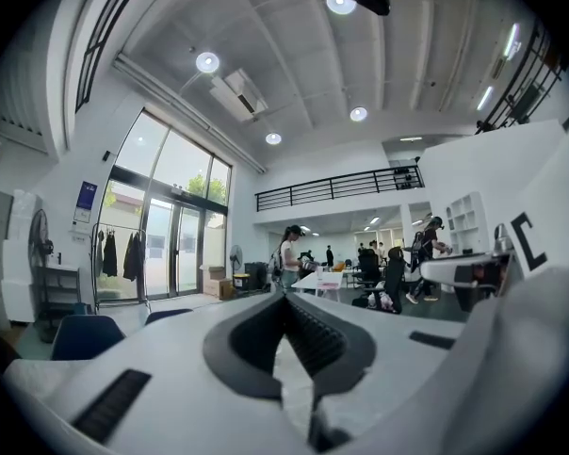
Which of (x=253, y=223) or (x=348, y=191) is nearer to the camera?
(x=348, y=191)

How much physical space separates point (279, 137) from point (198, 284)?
504.2 cm

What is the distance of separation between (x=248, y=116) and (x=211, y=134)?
4.022 feet

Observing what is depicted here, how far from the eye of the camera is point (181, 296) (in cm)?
285.1

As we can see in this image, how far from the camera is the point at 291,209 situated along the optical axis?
4890 millimetres

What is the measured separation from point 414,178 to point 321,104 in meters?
4.103

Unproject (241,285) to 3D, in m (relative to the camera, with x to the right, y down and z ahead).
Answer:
(-1.150, 1.579, 3.602)

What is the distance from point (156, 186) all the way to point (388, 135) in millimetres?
7088

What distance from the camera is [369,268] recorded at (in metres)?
2.971

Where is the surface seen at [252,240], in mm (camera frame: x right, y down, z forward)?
(-1191, 502, 5281)

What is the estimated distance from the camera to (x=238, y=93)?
95.00 inches

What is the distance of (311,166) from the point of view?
4903 millimetres

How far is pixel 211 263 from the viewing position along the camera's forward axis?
3.861 metres

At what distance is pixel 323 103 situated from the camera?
12.344ft

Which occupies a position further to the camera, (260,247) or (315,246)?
(315,246)

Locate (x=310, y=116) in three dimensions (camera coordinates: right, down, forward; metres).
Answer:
(0.952, -4.091, 4.340)

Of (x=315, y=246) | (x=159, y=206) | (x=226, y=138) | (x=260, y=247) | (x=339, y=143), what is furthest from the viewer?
(x=315, y=246)

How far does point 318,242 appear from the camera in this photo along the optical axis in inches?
318.18

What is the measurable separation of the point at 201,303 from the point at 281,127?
6074mm

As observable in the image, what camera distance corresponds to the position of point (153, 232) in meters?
2.469

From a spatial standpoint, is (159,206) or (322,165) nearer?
(159,206)

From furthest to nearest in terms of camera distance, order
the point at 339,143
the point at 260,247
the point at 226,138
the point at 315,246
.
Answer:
the point at 315,246 → the point at 260,247 → the point at 339,143 → the point at 226,138

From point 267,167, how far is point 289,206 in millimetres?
2204
